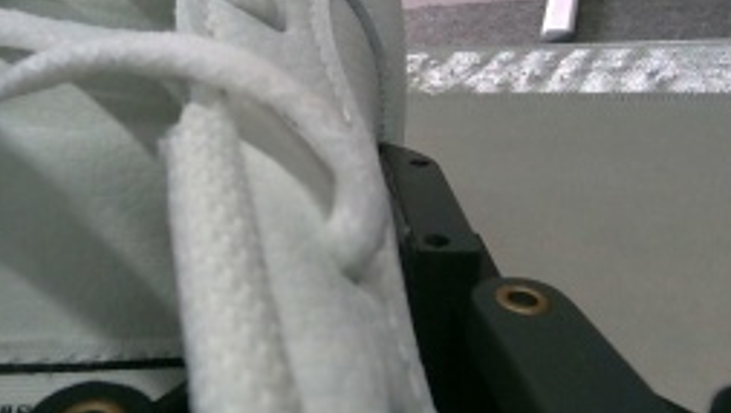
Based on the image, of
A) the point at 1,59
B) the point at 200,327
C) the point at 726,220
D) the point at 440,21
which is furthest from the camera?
the point at 440,21

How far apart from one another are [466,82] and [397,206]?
183mm

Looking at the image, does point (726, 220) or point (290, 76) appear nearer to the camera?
point (290, 76)

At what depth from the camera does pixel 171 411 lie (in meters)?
0.063

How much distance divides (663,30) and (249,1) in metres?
1.548

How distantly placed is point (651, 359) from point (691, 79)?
0.111 meters

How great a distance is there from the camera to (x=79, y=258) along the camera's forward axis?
9.2cm

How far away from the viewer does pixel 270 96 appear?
7.5 centimetres

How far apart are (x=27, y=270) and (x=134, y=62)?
39mm

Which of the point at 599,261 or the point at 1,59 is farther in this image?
the point at 599,261

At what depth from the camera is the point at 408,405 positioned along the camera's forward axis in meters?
0.063

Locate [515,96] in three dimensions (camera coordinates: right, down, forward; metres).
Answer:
(0.060, -0.044, 0.254)

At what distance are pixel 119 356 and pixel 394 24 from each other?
8.9cm

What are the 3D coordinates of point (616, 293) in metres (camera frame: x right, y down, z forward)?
(0.075, 0.026, 0.197)

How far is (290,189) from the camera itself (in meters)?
0.072

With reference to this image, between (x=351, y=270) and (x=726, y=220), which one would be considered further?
(x=726, y=220)

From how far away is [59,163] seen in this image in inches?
3.46

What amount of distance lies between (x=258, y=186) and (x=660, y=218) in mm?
174

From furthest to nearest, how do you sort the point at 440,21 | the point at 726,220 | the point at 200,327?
the point at 440,21
the point at 726,220
the point at 200,327

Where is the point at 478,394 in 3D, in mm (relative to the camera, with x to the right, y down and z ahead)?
(13, 21, 75)

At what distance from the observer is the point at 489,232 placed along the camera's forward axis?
0.221 m

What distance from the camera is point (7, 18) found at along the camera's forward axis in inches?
2.99

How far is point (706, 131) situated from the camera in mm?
223
